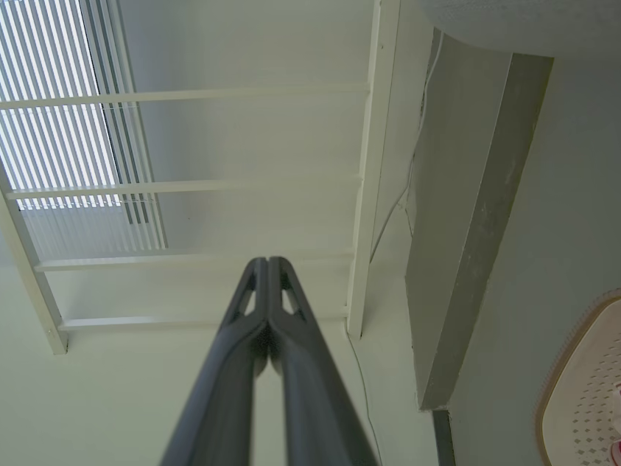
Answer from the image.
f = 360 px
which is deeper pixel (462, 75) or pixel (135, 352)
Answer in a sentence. That would be pixel (135, 352).
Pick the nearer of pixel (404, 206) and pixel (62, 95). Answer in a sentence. It's pixel (62, 95).
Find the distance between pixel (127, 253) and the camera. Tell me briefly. Roughly 102.1 centimetres from the viewpoint.
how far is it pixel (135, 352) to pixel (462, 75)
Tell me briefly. Looks like 104.1 centimetres.
